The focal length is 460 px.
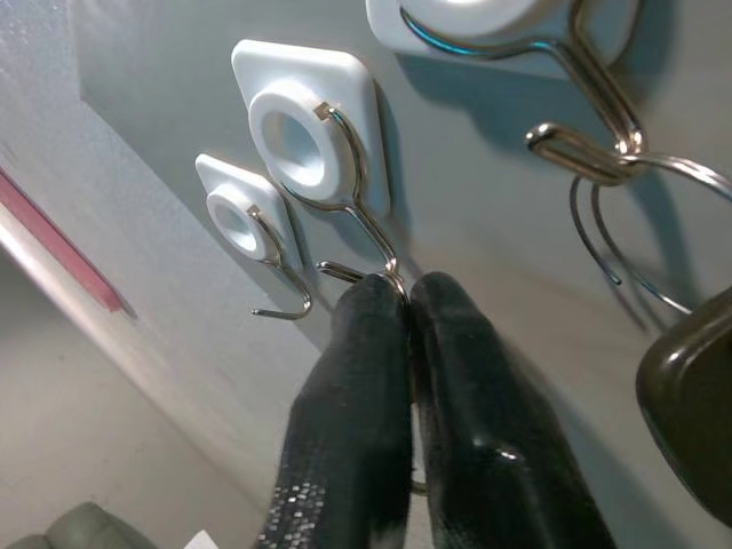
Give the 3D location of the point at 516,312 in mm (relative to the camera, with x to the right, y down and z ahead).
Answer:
(35, 10, 107)

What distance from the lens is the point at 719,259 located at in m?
0.07

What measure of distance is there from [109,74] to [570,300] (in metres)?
0.18

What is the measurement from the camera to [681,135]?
61mm

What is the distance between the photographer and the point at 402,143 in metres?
0.10

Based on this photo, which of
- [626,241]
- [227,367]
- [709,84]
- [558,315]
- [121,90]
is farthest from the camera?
[227,367]

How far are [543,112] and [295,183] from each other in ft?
0.22

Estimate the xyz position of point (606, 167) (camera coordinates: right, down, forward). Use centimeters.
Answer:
(3.4, -1.4, 6.4)

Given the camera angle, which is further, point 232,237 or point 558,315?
point 232,237

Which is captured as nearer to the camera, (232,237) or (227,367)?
(232,237)

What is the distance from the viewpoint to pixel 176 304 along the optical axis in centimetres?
38.9

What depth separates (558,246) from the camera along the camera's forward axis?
86mm

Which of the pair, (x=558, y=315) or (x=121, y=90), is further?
(x=121, y=90)

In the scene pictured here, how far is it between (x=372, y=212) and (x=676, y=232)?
6.6cm

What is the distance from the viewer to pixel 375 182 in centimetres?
10.9

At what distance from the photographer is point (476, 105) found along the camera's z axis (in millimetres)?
79

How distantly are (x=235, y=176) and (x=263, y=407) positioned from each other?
33.1cm

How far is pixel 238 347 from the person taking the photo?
1.131ft

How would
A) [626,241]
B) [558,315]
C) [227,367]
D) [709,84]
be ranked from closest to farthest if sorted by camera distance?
[709,84], [626,241], [558,315], [227,367]

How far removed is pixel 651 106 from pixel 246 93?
89 mm

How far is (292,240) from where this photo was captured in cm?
16.1

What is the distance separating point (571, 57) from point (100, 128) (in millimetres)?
243

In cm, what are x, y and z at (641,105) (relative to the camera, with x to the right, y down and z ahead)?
(3.7, -2.2, 6.2)
